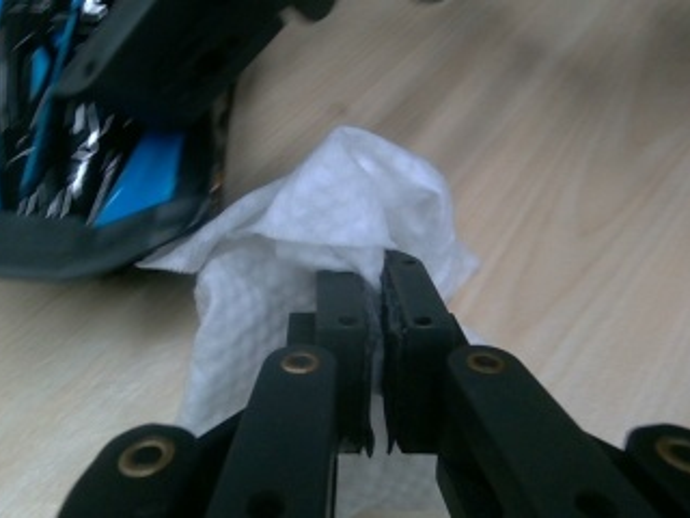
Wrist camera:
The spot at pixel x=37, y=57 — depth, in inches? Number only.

3.9

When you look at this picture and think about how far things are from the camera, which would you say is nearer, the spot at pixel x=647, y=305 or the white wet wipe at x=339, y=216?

white wet wipe at x=339, y=216

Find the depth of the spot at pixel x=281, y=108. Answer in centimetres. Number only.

14.3

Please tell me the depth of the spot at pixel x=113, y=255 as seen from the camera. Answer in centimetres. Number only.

8.6

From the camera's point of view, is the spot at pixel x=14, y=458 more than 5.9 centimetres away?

yes

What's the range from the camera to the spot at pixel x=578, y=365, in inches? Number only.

5.1

